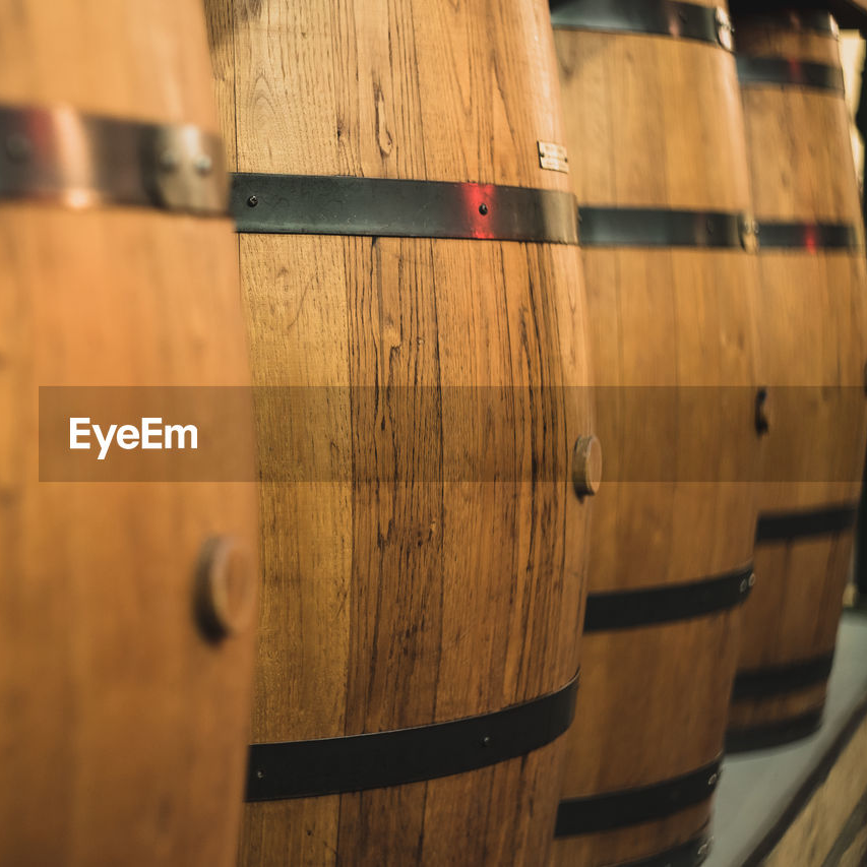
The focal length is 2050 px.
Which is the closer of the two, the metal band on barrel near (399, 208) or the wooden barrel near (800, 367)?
metal band on barrel
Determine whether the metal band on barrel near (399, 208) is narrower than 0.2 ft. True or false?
true
